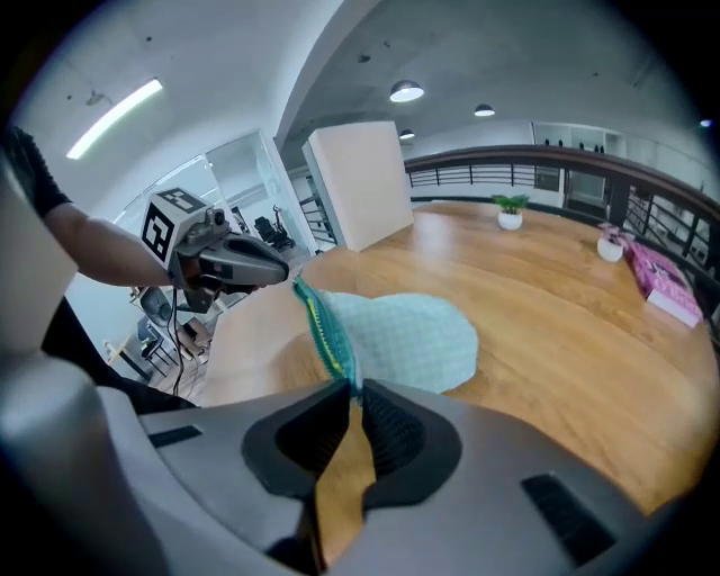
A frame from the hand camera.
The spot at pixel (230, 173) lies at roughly 2699 mm from the camera.
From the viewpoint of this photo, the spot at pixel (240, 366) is 242 mm away.
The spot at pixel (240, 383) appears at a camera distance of 213 mm.
